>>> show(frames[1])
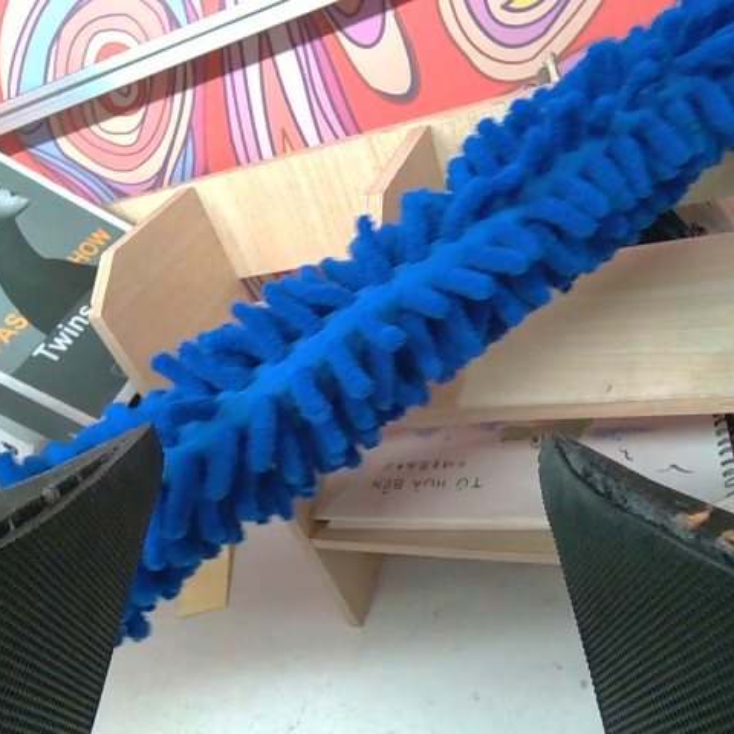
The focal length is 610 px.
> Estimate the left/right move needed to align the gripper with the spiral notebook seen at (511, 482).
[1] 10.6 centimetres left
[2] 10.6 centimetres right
2
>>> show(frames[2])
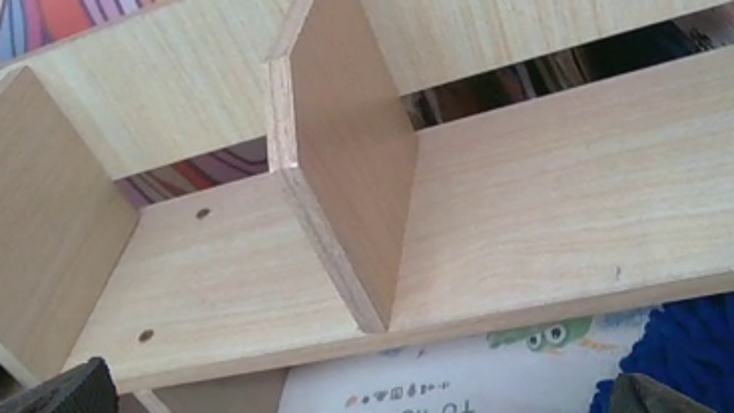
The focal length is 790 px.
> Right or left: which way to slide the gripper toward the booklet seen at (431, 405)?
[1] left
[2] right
2
